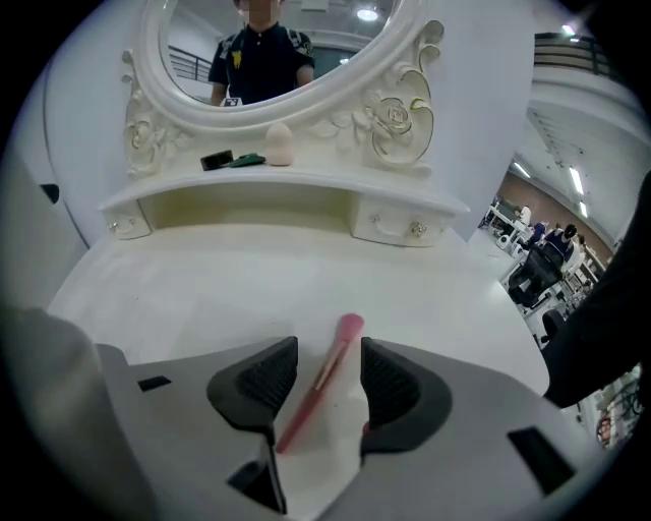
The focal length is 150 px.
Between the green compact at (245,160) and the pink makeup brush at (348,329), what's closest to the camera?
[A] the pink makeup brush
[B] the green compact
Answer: A
